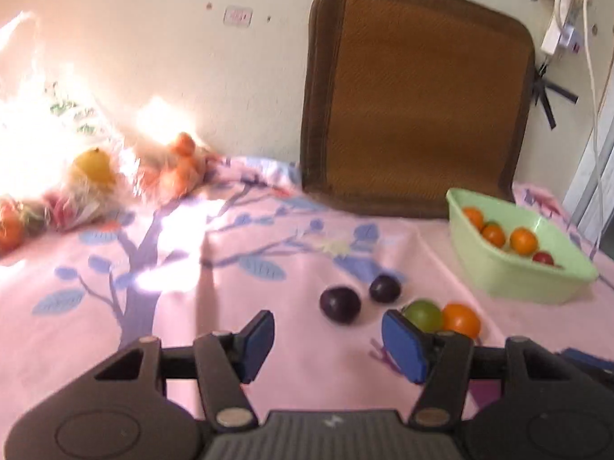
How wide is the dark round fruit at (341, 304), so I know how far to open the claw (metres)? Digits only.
0.029

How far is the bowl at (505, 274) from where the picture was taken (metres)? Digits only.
0.282

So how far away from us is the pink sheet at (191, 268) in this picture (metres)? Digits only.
0.239

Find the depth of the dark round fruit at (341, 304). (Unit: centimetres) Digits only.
22.6

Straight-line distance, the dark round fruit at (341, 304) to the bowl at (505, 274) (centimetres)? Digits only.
16.5

